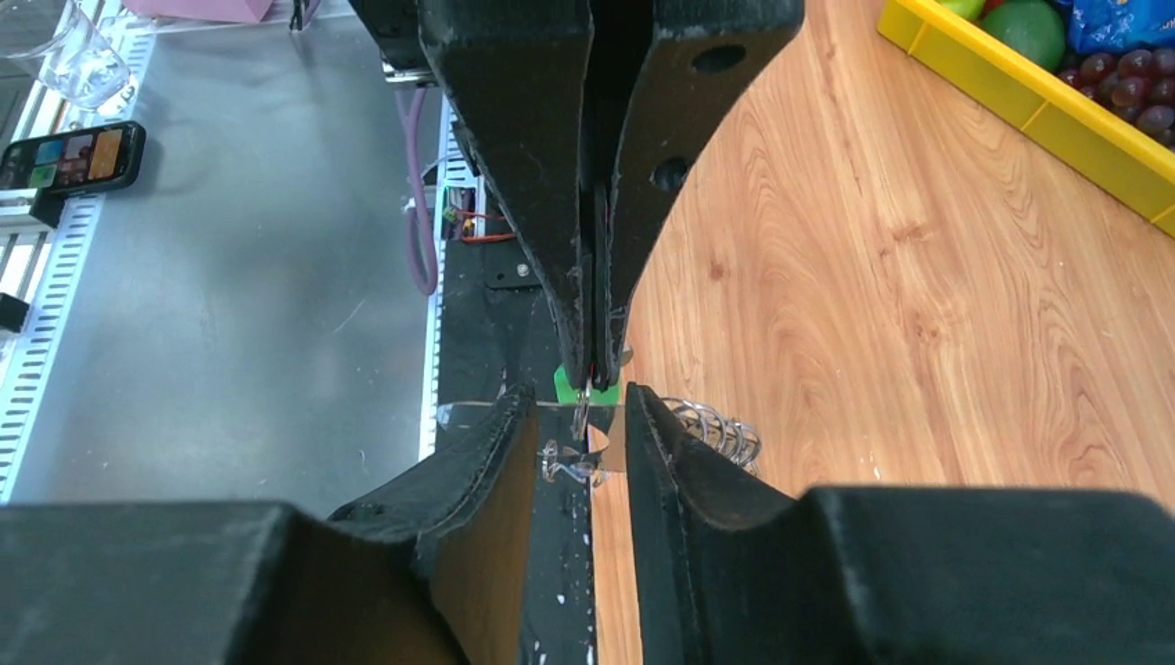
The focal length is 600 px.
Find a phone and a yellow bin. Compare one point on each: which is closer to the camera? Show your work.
Phone: pixel (75, 162), depth ≈ 58.5 cm
Yellow bin: pixel (1120, 158), depth ≈ 46.9 cm
Depths: 46.9 < 58.5
Answer: yellow bin
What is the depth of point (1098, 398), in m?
0.440
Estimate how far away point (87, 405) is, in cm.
50.0
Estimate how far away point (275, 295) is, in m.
0.526
